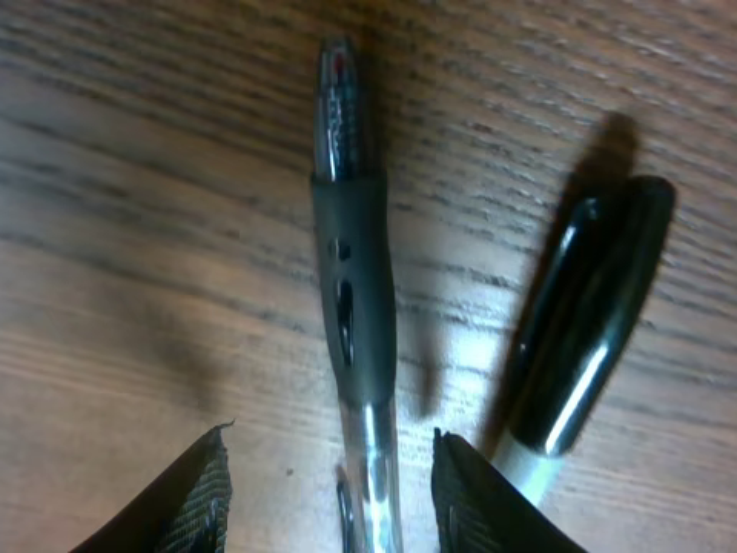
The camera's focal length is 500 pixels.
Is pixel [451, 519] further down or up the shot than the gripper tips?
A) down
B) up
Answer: A
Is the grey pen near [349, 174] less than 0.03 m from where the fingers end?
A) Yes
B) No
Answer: B
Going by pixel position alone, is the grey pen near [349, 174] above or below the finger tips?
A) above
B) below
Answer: A
